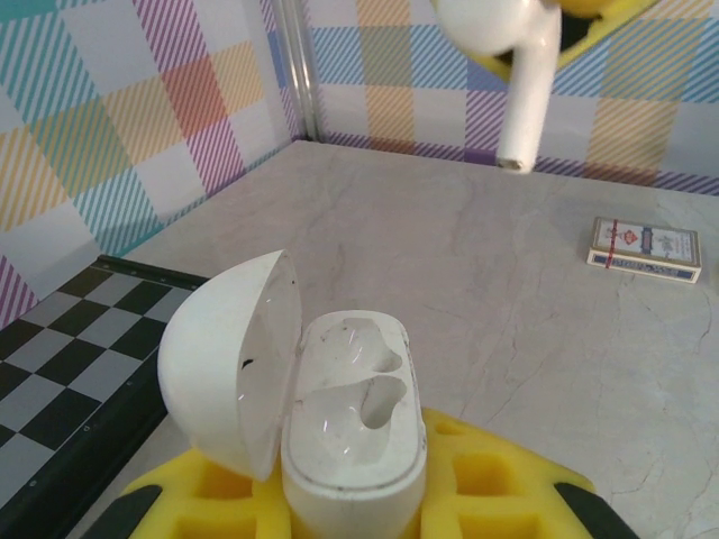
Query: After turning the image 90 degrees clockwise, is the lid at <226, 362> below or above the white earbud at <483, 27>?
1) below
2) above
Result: 2)
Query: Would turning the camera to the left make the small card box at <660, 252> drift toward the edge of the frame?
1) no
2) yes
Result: 2)
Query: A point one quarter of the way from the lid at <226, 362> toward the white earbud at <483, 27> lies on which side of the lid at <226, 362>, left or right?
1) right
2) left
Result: 1)
